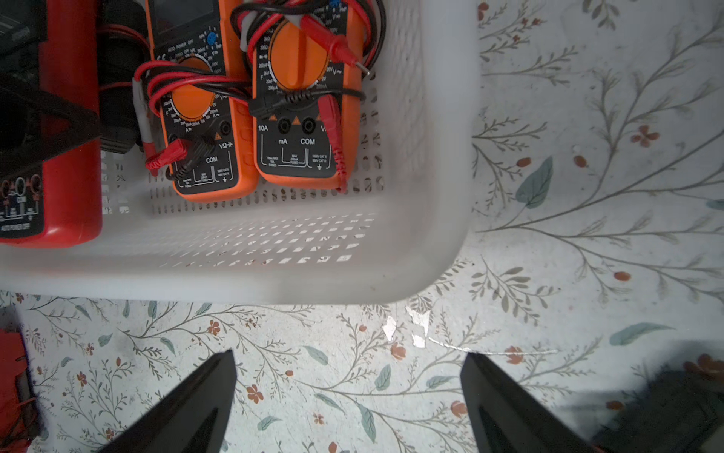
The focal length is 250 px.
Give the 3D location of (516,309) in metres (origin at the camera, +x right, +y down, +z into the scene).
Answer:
(0.118, 0.058, 0.182)

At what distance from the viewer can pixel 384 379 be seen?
0.705 feet

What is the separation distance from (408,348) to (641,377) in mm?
146

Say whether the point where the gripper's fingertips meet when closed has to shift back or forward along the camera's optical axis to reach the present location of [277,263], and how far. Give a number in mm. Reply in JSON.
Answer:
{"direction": "forward", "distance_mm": 35}

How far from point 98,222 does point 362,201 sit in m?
0.22

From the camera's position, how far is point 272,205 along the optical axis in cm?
23.9

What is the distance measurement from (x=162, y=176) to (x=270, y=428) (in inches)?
10.70

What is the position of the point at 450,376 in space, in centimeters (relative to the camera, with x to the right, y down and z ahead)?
(7.8, 11.3, 19.9)

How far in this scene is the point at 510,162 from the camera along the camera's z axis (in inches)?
7.02

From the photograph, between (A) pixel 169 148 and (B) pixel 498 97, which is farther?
(A) pixel 169 148

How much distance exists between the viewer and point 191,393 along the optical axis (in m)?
0.08

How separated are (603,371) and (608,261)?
0.07 metres

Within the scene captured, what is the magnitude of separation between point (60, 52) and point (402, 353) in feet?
1.07

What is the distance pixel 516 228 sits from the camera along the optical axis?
179 mm

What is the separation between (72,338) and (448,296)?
49.0cm

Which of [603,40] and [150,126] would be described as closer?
[603,40]

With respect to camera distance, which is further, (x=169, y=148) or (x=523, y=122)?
(x=169, y=148)

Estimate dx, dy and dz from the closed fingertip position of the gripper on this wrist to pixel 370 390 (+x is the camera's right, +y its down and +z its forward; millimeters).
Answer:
(16, 84, 124)

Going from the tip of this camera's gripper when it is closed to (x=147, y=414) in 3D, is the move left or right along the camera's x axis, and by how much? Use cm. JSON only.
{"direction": "left", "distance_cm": 5.5}

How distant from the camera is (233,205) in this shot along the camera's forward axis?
256mm

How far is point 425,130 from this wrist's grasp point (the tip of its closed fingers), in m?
0.09

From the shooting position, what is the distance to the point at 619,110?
0.16m

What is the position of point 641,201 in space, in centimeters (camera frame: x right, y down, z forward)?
(18.1, -1.2, 15.7)

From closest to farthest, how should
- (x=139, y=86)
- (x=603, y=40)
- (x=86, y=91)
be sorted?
(x=603, y=40)
(x=86, y=91)
(x=139, y=86)

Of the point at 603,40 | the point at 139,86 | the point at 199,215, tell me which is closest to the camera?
the point at 603,40

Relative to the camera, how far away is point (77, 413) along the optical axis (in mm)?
349

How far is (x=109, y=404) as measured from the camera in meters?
0.33
